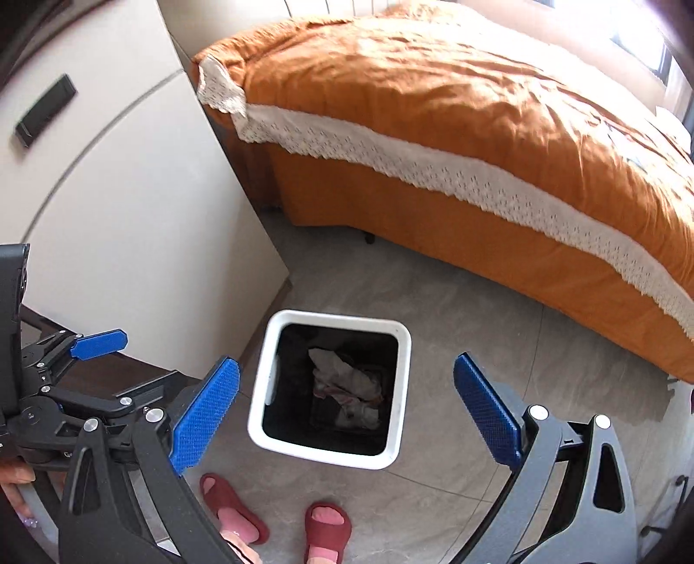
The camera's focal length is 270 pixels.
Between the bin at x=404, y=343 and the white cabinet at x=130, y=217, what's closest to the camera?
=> white cabinet
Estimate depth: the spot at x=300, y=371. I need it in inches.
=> 19.3
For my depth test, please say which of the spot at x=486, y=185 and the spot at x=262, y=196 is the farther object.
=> spot at x=262, y=196
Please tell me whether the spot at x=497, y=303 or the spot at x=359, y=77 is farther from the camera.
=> spot at x=497, y=303
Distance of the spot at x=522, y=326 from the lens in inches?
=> 24.4
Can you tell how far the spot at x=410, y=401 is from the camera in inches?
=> 22.9
